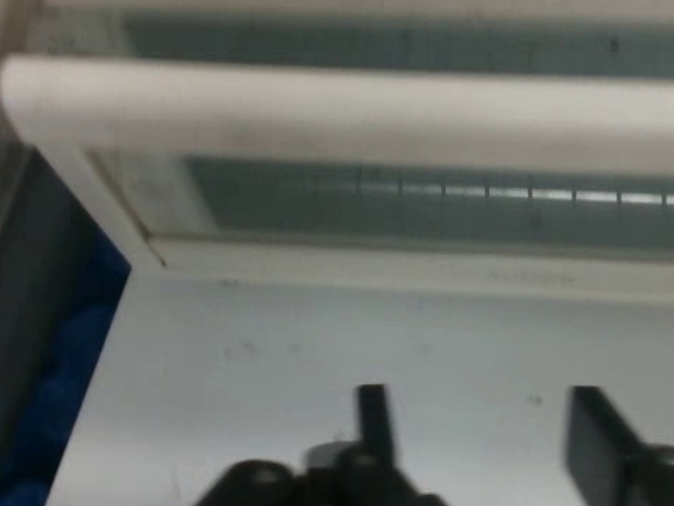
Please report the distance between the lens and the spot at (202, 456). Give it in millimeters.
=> Its depth is about 475 mm.
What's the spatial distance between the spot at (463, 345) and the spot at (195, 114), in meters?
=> roughly 0.305 m
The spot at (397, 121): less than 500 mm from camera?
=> Yes.
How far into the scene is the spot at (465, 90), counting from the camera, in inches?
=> Looks like 8.5 in.
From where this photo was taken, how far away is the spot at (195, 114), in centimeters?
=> About 21.8 cm.
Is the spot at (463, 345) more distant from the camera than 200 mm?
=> Yes.
